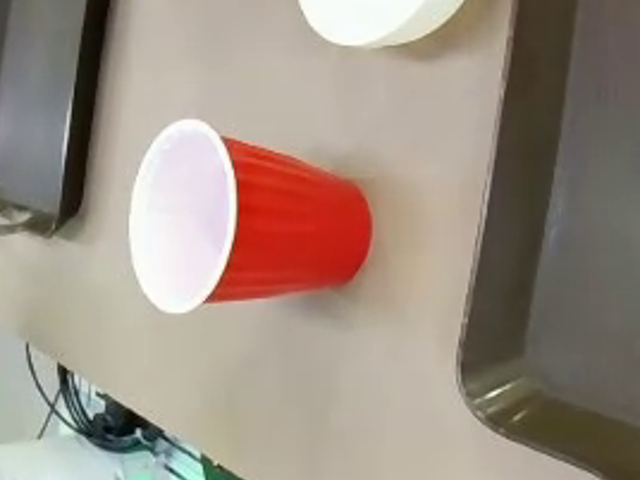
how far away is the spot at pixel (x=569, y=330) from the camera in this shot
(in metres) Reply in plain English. From the viewpoint of this photo, the spot at pixel (x=569, y=330) is 0.377 m away.
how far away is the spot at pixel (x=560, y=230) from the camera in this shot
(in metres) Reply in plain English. From the viewpoint of this photo, the spot at pixel (x=560, y=230) is 0.384 m away.
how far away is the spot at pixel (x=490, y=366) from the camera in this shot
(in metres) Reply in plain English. From the viewpoint of this photo, the spot at pixel (x=490, y=366) is 0.390 m away.
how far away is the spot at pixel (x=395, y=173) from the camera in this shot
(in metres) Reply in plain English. From the viewpoint of this photo, the spot at pixel (x=395, y=173) is 0.468 m away.
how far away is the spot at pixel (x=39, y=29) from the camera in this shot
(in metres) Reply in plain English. From the viewpoint of this photo, the spot at pixel (x=39, y=29) is 0.818 m away.
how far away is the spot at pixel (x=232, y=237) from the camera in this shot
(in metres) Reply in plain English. From the viewpoint of this photo, the spot at pixel (x=232, y=237) is 0.399 m away.
